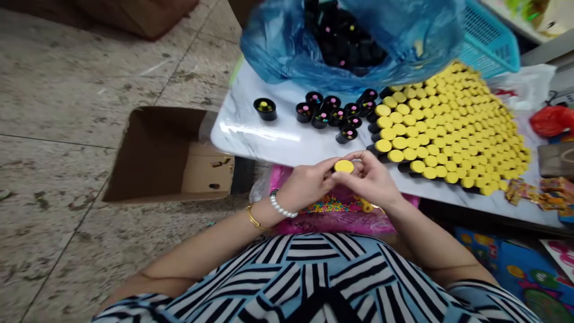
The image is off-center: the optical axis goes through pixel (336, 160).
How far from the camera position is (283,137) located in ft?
0.85

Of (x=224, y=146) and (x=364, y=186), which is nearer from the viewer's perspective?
(x=364, y=186)

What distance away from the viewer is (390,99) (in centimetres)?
29.4

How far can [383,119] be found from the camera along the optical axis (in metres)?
0.28

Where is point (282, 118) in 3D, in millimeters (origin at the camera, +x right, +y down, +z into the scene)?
(-99, -102, 266)

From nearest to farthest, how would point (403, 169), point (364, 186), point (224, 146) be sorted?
point (364, 186)
point (224, 146)
point (403, 169)

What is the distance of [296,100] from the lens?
28.3cm

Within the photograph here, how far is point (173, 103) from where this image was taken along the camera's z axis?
0.83m

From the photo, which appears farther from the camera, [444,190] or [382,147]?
[444,190]

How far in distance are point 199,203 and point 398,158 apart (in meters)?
1.07

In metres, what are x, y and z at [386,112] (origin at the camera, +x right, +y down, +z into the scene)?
(0.098, -0.125, 0.286)

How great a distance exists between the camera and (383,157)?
310 mm

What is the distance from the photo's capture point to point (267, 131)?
254 mm

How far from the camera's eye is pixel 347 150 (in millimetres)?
291

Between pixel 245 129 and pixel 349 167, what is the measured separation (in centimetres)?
19.4

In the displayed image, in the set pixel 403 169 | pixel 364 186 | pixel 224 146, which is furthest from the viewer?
pixel 403 169

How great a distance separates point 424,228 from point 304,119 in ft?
1.04

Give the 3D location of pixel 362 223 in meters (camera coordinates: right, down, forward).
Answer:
(0.061, 0.202, 0.347)

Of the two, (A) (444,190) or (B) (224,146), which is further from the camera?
(A) (444,190)

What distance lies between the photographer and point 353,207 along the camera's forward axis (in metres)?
0.42

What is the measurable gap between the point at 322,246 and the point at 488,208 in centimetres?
46.9

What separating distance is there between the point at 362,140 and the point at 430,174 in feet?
0.54

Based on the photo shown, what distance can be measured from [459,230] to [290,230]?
2.854ft
